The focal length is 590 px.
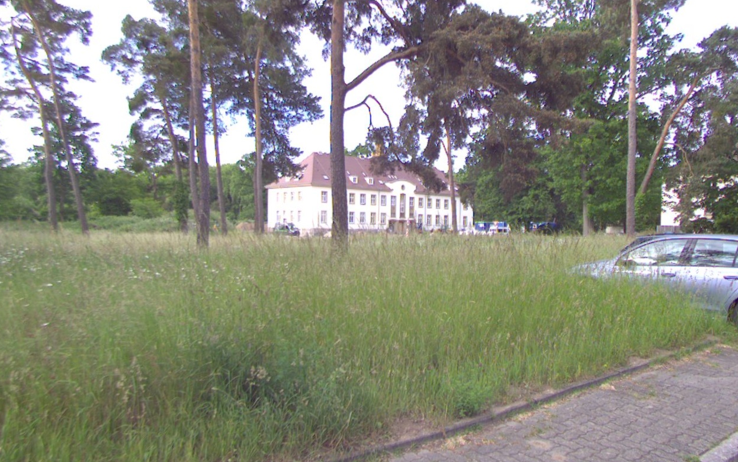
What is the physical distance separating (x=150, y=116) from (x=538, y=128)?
167 ft

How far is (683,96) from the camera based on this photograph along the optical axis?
175 ft

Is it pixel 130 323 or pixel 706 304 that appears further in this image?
pixel 706 304

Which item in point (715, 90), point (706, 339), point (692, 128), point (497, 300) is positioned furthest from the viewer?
point (692, 128)

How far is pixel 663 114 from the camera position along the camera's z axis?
54390mm

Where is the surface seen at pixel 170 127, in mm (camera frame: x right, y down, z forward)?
(-17401, -8736, 52351)

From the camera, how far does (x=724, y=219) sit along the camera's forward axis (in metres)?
69.9

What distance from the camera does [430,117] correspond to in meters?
15.8

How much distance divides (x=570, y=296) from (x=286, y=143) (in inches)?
1953

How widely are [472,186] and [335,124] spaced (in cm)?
5242

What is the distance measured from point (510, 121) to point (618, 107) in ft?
162

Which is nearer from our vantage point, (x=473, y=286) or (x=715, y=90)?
(x=473, y=286)

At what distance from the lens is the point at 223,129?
5308cm

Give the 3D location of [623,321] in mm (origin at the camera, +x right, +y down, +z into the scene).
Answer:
(2747, 940, 6263)

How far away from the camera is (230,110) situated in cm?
5404

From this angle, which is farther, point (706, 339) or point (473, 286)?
point (706, 339)

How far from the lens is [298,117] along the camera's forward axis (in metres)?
54.7

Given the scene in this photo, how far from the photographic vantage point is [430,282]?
6076 mm

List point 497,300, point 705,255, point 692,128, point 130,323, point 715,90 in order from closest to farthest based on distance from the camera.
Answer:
point 130,323
point 497,300
point 705,255
point 715,90
point 692,128

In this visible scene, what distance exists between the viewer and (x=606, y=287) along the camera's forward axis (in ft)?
21.4

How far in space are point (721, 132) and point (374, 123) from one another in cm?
4603

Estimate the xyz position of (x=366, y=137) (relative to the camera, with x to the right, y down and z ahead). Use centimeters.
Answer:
(-6, -242, 1599)

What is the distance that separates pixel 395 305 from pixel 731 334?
509 centimetres
